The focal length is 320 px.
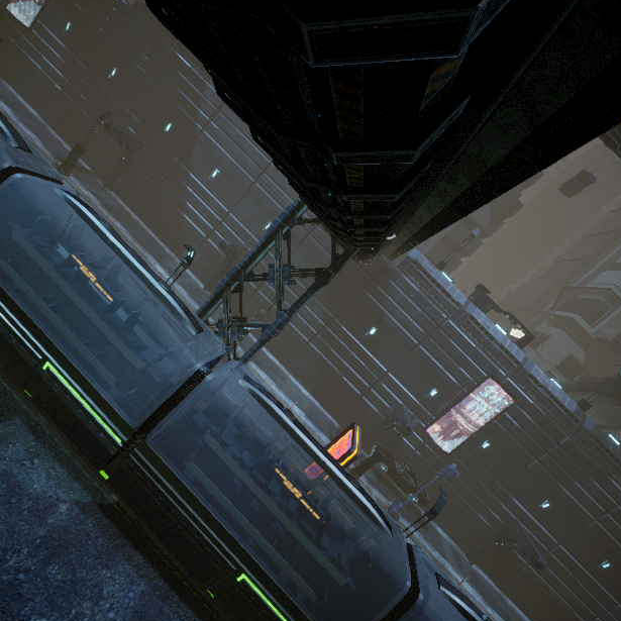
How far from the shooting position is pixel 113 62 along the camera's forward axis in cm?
2659

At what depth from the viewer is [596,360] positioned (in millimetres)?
40483

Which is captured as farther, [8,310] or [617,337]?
[617,337]

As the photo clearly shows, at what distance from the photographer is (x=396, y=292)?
24561 millimetres

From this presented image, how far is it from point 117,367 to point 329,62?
1254cm

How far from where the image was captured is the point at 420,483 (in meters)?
25.9

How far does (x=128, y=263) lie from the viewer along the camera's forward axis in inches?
387

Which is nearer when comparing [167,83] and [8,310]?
[8,310]

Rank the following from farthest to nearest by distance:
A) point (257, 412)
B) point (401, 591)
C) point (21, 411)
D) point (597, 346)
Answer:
point (597, 346), point (257, 412), point (21, 411), point (401, 591)

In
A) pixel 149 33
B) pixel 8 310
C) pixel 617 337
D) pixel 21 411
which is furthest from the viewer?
pixel 617 337

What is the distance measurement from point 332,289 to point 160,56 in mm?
23159

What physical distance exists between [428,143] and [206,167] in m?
27.4

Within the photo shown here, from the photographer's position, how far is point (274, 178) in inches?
992

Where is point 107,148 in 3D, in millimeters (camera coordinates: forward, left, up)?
(27207, 17201, 13684)

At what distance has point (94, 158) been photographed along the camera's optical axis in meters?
27.7

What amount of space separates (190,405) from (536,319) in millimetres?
52044

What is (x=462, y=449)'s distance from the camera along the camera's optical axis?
24927 millimetres

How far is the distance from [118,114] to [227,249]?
16121 mm

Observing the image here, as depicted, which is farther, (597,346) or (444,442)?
(597,346)

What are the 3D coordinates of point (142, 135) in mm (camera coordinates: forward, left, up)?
(26574, 13859, 14433)

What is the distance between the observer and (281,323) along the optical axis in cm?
1225

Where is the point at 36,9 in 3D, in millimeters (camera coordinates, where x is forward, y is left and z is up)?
(27206, 23229, 25533)

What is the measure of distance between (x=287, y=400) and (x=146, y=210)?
65.1 feet
